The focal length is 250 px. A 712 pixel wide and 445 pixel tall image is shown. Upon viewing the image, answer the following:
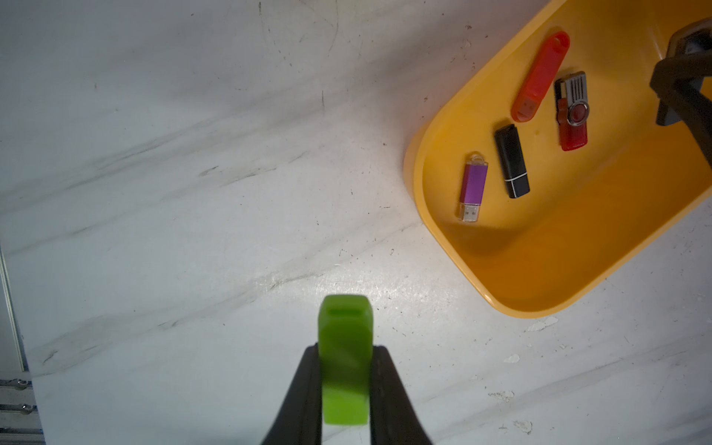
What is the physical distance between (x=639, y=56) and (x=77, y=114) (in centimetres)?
44.2

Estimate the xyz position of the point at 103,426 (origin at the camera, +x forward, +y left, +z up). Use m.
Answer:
(0.253, 0.252, -0.198)

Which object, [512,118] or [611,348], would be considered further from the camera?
[611,348]

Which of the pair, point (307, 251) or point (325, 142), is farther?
point (307, 251)

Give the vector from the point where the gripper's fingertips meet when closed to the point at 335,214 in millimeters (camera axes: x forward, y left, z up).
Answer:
(123, 14, 54)

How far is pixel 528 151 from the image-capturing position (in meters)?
0.214

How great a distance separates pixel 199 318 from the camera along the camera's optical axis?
0.761 ft

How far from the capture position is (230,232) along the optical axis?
0.705 feet

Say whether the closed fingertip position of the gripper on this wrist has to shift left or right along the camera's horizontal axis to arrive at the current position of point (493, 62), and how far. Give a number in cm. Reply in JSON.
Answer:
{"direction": "right", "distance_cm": 7.8}

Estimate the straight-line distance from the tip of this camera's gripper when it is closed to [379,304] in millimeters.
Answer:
152

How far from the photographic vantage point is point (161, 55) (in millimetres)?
180

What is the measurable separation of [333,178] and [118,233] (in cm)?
18.5

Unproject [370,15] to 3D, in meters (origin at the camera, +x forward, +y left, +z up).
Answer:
(0.184, -0.014, 0.141)

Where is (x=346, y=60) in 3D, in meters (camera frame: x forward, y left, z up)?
(0.190, 0.004, 0.113)

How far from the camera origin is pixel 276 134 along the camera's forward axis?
19.9 centimetres

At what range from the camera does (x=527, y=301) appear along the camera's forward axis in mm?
187

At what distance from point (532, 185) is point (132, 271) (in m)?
0.358

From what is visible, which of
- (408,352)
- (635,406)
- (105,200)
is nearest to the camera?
(105,200)

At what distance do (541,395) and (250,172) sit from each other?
0.388 meters

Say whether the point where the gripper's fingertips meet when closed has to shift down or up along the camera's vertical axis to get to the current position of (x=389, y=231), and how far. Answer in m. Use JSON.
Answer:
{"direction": "up", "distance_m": 0.040}

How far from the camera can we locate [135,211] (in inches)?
8.07

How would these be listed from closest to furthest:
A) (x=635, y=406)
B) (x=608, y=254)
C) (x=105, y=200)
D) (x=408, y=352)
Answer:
(x=608, y=254) < (x=105, y=200) < (x=408, y=352) < (x=635, y=406)

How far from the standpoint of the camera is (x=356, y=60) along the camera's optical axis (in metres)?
0.191

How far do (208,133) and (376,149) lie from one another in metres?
0.133

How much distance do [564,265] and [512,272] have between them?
0.036 m

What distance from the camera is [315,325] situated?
0.243 m

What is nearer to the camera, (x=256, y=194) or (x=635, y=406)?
(x=256, y=194)
